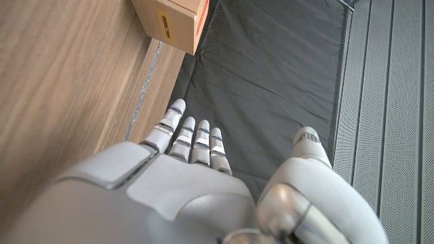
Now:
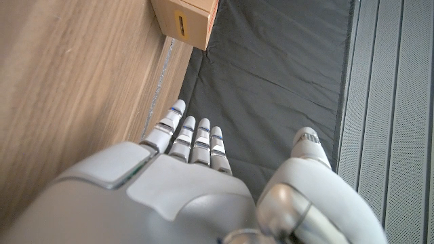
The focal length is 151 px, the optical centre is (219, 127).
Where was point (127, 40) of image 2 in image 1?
[96, 39]
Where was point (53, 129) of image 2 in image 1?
out of view
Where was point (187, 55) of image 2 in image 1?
[179, 59]
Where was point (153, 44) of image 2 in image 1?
[134, 46]
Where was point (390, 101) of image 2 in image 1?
[381, 111]
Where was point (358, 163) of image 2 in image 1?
[351, 171]
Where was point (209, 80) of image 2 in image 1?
[201, 86]
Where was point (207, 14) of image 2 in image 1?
[193, 15]
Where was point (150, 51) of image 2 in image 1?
[130, 53]
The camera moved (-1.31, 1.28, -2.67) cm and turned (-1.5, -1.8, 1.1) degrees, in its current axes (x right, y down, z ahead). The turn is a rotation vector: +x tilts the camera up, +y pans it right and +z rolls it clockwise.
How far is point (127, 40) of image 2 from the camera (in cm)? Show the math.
In image 1: (96, 39)
Lens distortion: small, but non-square pixels can throw off triangulation
Depth ≈ 19.4 cm
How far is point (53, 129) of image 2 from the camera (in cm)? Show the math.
In image 1: out of view, so can't triangulate
Depth ≈ 13.0 cm
